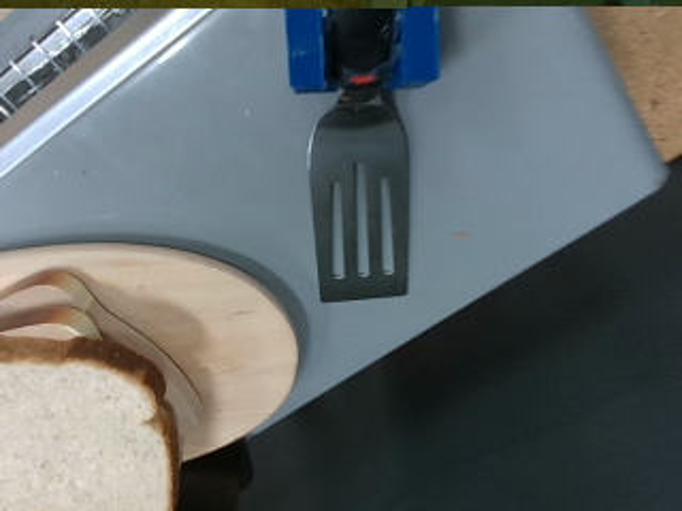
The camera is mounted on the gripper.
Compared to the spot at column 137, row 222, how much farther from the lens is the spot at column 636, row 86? 241 millimeters.
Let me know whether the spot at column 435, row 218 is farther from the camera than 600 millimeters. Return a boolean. False
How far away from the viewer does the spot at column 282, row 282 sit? 303 millimeters.
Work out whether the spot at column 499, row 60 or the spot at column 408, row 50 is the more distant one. The spot at column 499, row 60.
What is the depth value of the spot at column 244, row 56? 256 millimeters.
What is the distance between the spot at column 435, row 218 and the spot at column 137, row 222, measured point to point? 131 millimeters.
